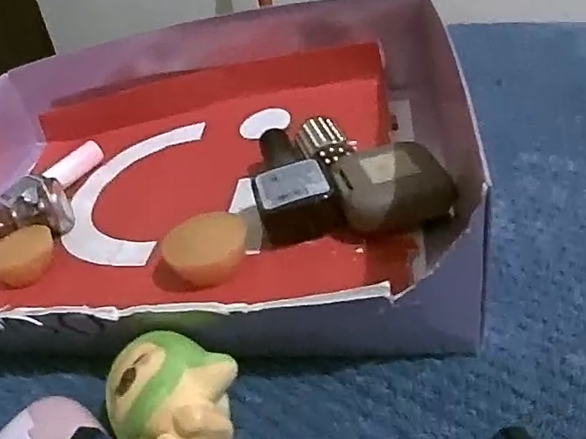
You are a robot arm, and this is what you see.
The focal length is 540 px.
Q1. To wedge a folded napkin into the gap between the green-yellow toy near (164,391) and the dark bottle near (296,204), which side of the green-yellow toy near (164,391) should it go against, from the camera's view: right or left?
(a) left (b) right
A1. (b)

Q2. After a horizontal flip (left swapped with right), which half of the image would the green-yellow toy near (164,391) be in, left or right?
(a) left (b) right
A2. (b)

